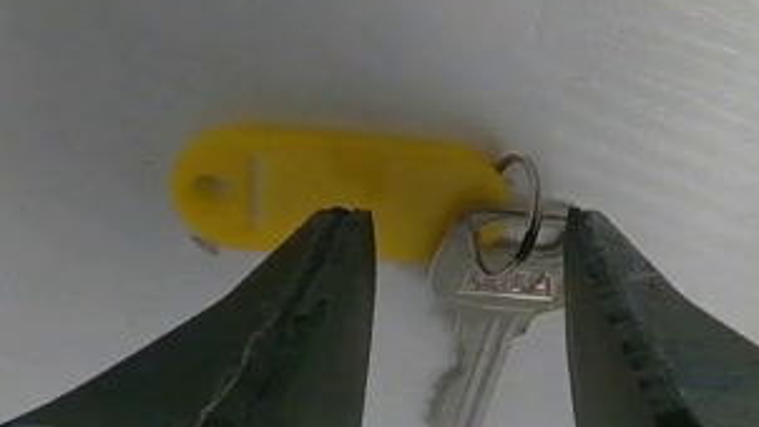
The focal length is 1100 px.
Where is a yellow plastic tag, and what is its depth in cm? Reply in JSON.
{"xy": [260, 172], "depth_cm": 15.7}
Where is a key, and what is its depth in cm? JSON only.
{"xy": [496, 302], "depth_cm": 17.2}
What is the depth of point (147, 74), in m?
0.151
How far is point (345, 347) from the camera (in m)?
0.109
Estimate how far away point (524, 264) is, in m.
0.167
